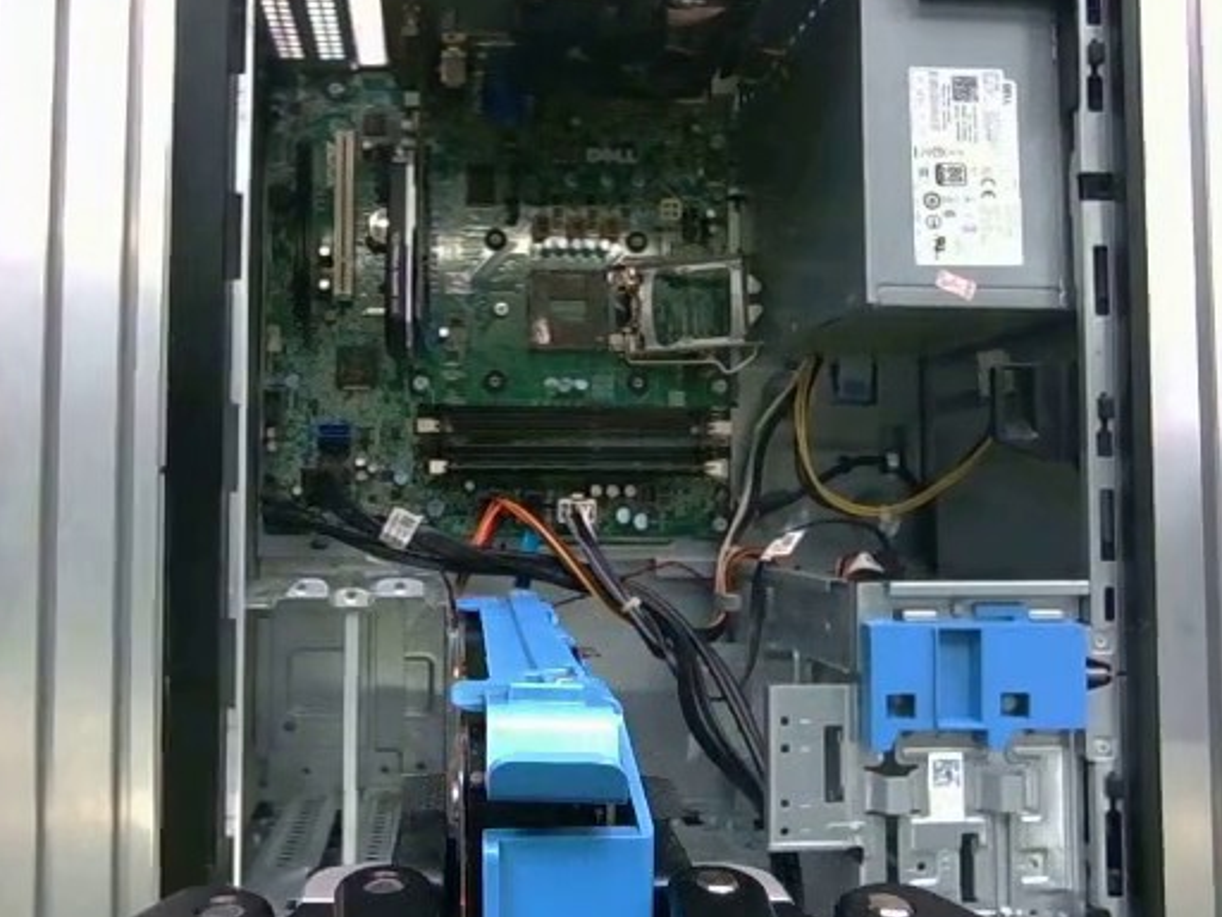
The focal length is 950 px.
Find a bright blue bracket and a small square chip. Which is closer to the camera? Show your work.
Bright blue bracket: at (994, 674), depth ≈ 34.0 cm
Small square chip: at (569, 309), depth ≈ 49.5 cm
Comparison: 34.0 < 49.5
Closer to the camera: bright blue bracket
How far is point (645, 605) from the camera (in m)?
0.437
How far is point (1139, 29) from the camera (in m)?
0.351
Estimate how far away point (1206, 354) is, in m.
0.528
